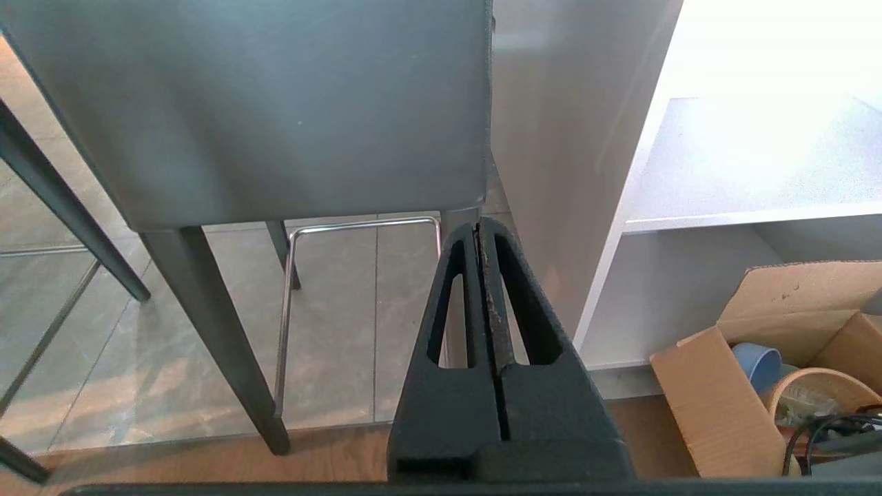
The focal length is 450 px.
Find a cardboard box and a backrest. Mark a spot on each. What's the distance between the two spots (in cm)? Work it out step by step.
Cardboard box: at (797, 302), depth: about 70.7 cm
Backrest: at (258, 109), depth: about 37.2 cm
Difference across the image: about 75.1 cm
Depth difference = 70.7 - 37.2 = 33.5 cm
Distance = sqrt(difference across the image^2 + depth difference^2) = sqrt(75.1^2 + 33.5^2) = 82.2 cm
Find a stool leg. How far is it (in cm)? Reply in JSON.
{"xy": [179, 249], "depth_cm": 47.9}
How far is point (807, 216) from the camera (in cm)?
57.3
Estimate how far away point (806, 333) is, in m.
0.771
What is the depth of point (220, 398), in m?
0.879
